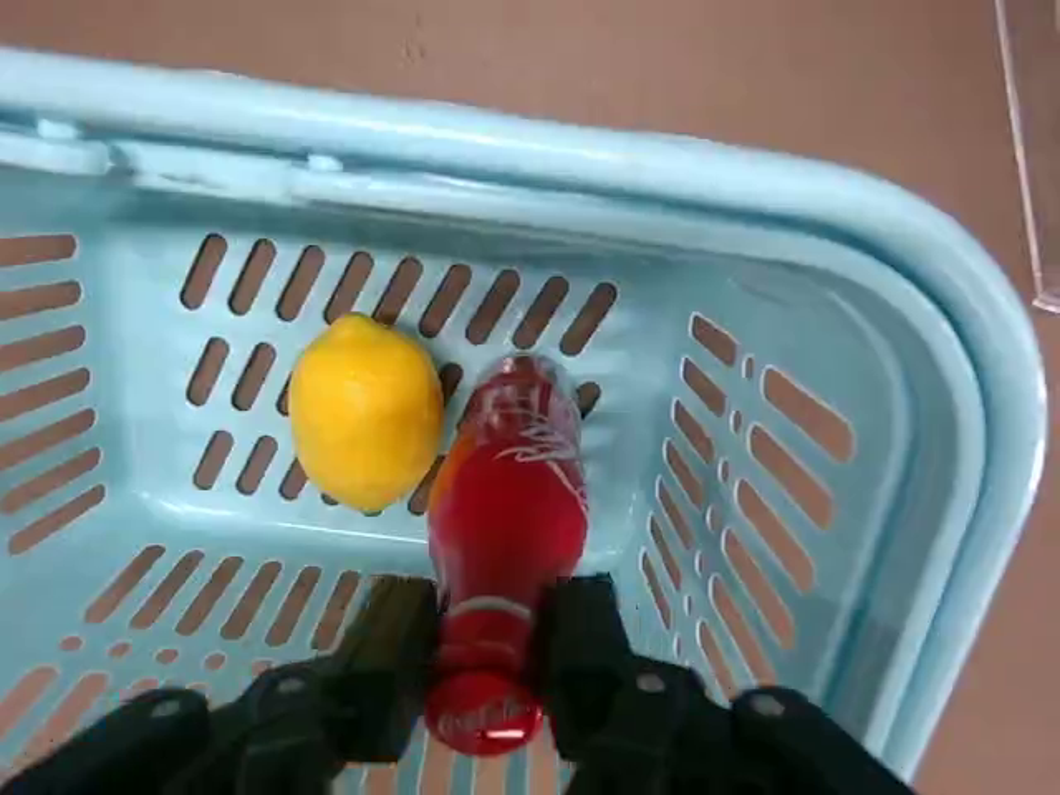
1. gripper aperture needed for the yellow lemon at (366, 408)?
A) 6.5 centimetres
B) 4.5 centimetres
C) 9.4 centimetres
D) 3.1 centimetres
A
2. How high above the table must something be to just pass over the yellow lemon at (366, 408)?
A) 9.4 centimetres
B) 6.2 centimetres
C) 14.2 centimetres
B
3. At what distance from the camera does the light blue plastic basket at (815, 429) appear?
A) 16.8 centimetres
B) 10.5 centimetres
A
